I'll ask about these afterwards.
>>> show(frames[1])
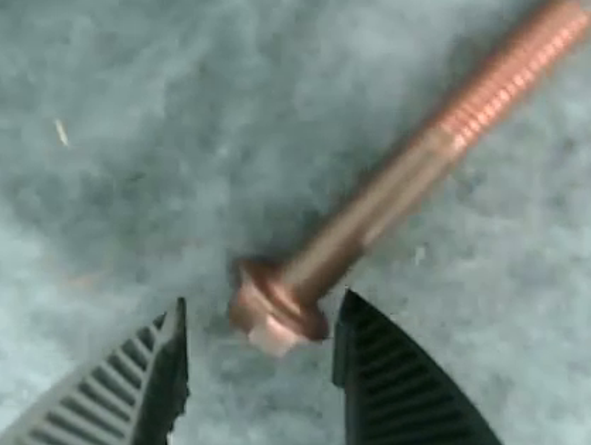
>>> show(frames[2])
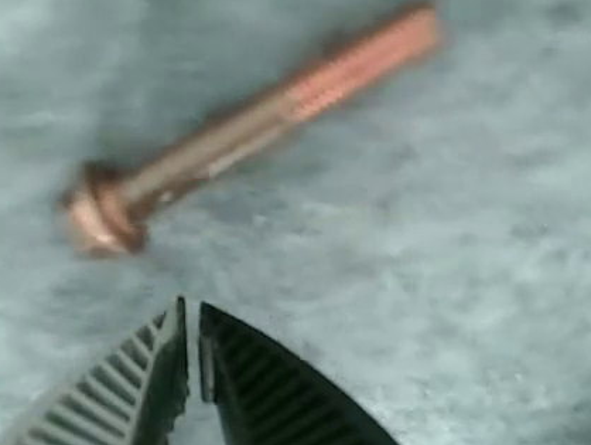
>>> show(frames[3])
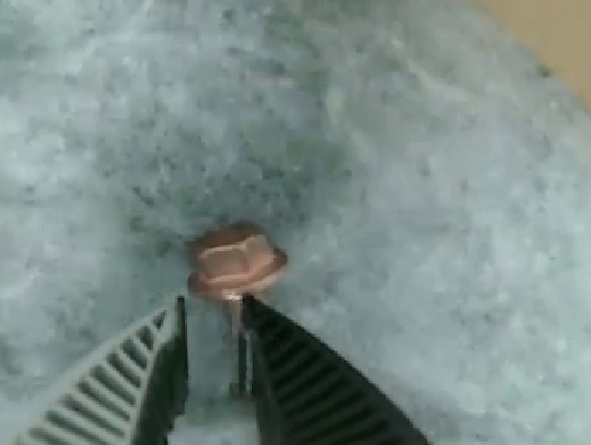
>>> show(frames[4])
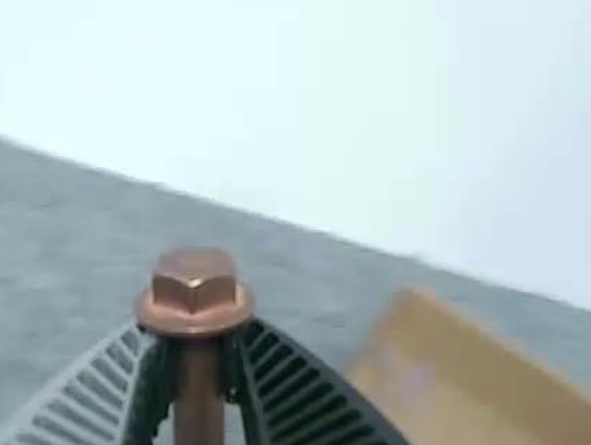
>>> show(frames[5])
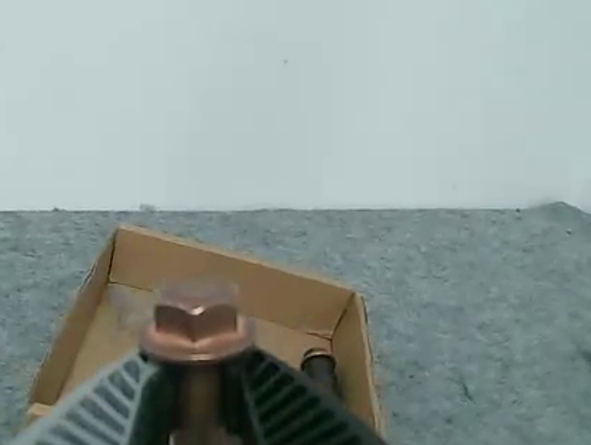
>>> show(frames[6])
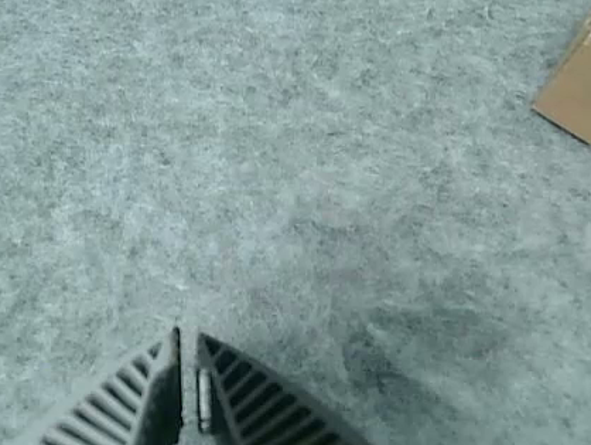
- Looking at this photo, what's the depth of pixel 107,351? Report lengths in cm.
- 16.9 cm
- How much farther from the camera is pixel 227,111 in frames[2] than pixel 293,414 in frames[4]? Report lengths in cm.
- 2.5 cm
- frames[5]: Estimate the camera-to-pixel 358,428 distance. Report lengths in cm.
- 9.7 cm
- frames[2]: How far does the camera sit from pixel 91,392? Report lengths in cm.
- 9.8 cm
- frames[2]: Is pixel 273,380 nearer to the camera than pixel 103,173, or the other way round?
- Pixel 273,380
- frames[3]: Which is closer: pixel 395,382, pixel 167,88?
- Pixel 167,88
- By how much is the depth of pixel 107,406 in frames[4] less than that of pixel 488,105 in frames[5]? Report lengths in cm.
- 62.9 cm
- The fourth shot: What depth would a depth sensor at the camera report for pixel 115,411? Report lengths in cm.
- 9.2 cm
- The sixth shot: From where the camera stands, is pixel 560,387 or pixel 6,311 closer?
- Pixel 6,311
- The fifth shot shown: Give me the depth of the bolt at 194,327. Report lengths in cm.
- 11.3 cm
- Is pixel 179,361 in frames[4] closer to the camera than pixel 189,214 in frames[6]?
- Yes
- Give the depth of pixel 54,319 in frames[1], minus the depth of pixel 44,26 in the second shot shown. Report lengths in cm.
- 3.3 cm
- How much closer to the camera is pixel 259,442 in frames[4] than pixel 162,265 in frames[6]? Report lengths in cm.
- 9.1 cm
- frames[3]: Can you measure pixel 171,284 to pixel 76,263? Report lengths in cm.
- 2.1 cm
